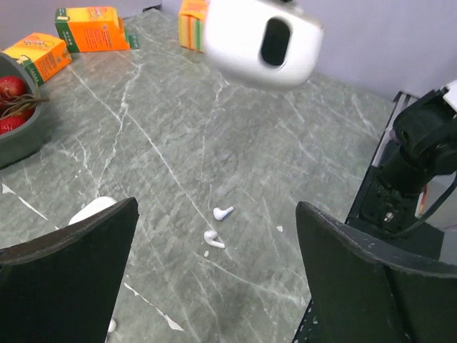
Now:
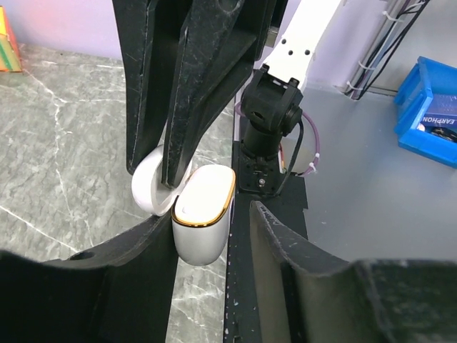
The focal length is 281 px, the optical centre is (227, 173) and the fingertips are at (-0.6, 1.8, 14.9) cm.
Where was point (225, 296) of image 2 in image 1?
[306, 309]
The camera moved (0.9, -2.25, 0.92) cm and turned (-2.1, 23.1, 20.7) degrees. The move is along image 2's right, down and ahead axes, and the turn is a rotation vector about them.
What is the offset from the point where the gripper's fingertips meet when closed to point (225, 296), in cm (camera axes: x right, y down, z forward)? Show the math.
Match in image 1: (306, 309)
Lens distortion: small
With the camera's turn undone = (306, 309) rotated by (2.1, -23.1, -20.7) degrees = (231, 275)
Parallax in y = 275 - 296 = -21 px
Pixels from centre = 275 - 173 = 102 px
Depth = (focal length × move down - pixels from centre × move ahead) / parallax = (281 × (-2.25) - 102 × 0.92) / (-21) = (-632.25 - 93.84) / (-21) = -726.09 / (-21) = 34.6 cm
Right of the camera ≈ -0.3 cm
Down from the camera ≈ 15.3 cm
Offset = (right, down, depth) - fingertips = (-0.3, 15.3, 34.6) - (-0.6, 1.8, 14.9) = (0.3, 13.5, 19.7) cm
Between the fingers? no
